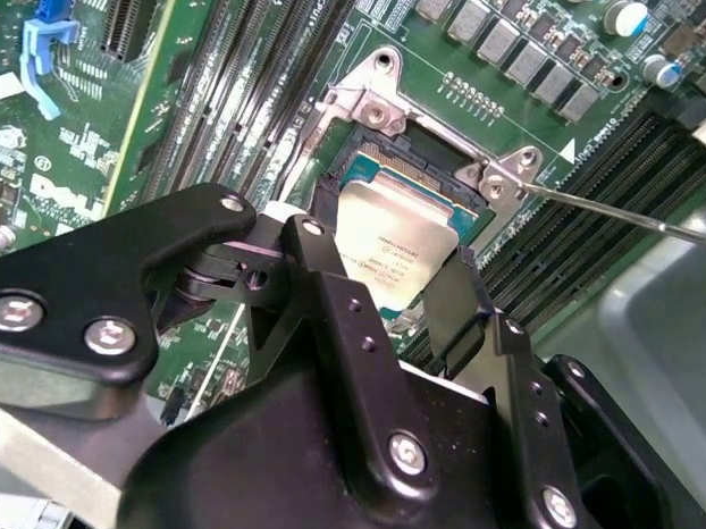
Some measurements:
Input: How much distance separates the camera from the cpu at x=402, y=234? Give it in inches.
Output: Roughly 6 inches.
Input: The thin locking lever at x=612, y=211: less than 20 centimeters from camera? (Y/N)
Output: Y.
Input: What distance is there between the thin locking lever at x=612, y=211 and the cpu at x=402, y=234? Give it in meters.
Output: roughly 0.06 meters
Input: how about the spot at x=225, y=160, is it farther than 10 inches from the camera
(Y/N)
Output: N.
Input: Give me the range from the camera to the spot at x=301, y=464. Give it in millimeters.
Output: I'd say 60 millimeters.
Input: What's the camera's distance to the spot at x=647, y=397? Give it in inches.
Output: Estimated at 6 inches.
